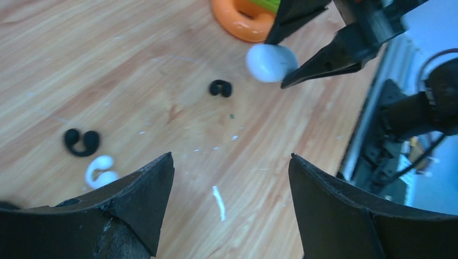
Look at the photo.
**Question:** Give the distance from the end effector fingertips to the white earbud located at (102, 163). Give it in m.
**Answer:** 0.112

